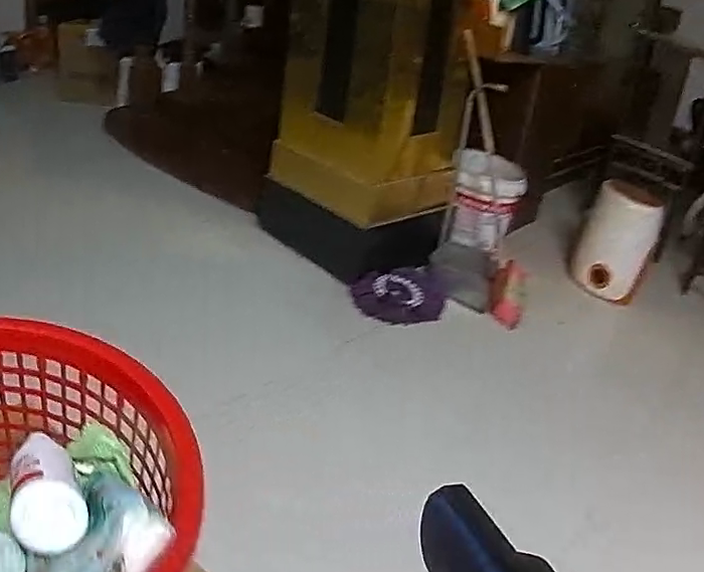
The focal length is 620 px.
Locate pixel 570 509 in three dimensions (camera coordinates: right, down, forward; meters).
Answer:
(0.540, 0.501, 1.328)

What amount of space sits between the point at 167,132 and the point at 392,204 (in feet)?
4.030

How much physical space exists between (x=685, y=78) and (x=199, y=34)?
7.830ft

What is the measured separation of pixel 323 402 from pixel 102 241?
3.254 feet

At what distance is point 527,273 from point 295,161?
38.72 inches

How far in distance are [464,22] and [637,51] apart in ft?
9.281

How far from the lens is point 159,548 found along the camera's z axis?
0.187m

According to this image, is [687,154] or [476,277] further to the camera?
[687,154]

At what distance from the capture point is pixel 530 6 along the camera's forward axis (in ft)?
6.272

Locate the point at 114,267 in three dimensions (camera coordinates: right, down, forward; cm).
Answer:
(-73.3, -6.0, 181.4)

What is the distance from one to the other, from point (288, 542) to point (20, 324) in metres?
0.955

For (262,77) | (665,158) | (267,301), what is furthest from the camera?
(262,77)

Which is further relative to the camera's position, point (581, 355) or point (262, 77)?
point (262, 77)

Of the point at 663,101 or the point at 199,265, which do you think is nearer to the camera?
the point at 199,265

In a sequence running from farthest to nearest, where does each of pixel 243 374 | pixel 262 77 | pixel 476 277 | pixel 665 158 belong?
pixel 262 77 → pixel 665 158 → pixel 476 277 → pixel 243 374

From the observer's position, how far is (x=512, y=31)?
1907 millimetres

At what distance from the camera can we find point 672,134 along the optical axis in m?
2.520

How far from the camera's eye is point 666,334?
7.074 ft

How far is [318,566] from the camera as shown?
1.070 metres

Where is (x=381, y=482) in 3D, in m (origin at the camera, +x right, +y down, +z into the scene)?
(0.076, 0.418, 1.292)

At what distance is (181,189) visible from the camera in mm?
2383

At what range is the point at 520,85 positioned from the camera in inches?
84.75

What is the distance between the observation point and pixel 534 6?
192.1 cm
